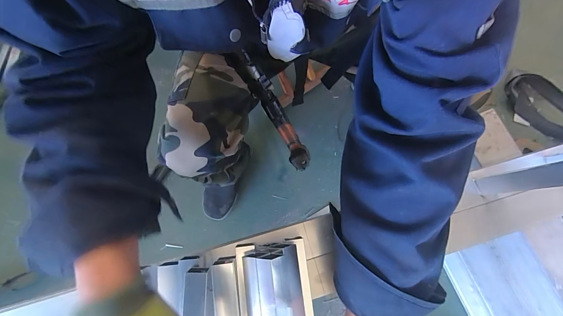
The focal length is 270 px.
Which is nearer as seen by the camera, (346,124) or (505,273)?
(505,273)

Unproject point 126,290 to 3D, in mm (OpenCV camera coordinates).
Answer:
(-117, 100, 204)

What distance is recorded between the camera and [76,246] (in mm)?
207

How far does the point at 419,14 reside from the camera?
21.5 centimetres

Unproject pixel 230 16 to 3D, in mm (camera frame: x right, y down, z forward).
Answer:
(-54, -150, 287)

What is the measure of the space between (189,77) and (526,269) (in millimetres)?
762

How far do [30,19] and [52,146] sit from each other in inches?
4.18

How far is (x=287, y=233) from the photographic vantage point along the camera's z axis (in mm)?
388

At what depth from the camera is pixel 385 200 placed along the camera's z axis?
0.28m

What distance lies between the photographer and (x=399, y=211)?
27.5cm

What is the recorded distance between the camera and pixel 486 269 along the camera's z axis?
0.67m

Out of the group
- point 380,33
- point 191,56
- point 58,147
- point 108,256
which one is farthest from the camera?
point 191,56

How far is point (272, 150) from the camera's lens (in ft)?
2.90

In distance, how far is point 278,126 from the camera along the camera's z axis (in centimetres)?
56.2

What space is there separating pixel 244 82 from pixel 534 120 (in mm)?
1049

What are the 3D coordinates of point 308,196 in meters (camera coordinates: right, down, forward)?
(0.084, 0.124, 0.858)

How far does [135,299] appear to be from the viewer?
20.1 centimetres

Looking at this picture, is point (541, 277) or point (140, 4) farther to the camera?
point (541, 277)

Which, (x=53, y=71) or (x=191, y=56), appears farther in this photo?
(x=191, y=56)

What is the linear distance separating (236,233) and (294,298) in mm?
517

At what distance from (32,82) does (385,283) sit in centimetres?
38.6

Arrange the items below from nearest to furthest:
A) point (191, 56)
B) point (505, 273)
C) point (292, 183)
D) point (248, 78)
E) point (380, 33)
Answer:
1. point (380, 33)
2. point (191, 56)
3. point (248, 78)
4. point (505, 273)
5. point (292, 183)

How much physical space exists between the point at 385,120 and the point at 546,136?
1018 millimetres
